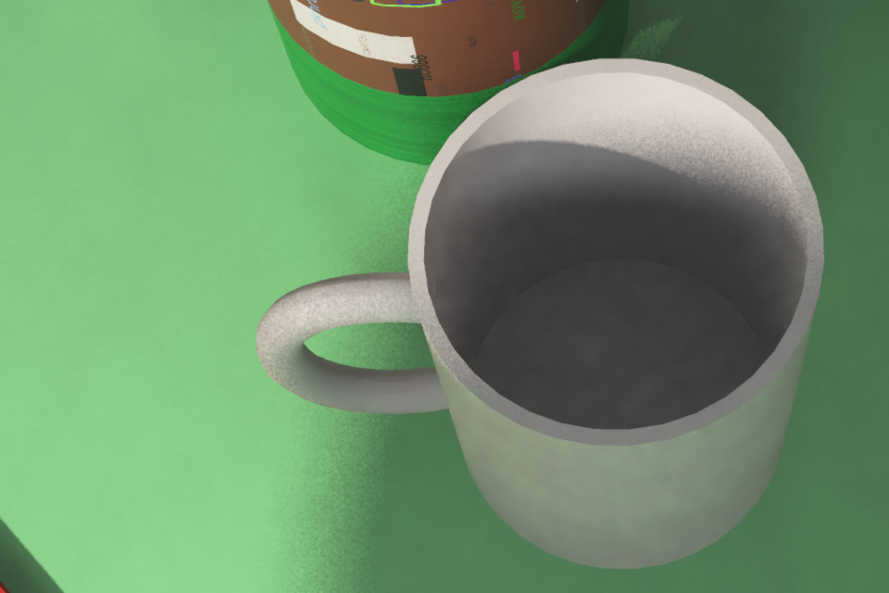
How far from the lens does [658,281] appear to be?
18.77 inches

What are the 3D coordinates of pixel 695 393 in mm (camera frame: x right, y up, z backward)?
(58, -22, -467)

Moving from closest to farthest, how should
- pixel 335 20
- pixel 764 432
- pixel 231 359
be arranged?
pixel 764 432
pixel 335 20
pixel 231 359

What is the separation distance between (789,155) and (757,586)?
0.395ft

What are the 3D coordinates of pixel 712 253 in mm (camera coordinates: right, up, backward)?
(60, 10, -455)

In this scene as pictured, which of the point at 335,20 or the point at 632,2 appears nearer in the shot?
the point at 335,20

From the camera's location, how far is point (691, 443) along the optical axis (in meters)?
0.368

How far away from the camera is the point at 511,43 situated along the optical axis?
441 millimetres

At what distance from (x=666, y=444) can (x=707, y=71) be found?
0.160m

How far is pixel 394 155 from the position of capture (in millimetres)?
496

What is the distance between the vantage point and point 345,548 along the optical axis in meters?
0.466

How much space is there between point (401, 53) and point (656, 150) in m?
0.062

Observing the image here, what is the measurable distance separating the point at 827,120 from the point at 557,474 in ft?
0.483

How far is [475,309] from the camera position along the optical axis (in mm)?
454

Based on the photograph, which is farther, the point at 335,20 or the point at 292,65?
the point at 292,65

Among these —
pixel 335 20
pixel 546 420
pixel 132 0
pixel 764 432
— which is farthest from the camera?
pixel 132 0

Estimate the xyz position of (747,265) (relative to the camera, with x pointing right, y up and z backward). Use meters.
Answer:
(0.066, 0.007, -0.442)

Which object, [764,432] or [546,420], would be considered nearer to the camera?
[546,420]

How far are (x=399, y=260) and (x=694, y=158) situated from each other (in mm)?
100

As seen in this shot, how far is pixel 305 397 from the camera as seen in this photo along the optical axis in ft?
1.434

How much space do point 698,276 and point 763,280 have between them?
39 millimetres

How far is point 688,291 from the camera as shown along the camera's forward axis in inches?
18.71

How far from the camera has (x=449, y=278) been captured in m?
0.417
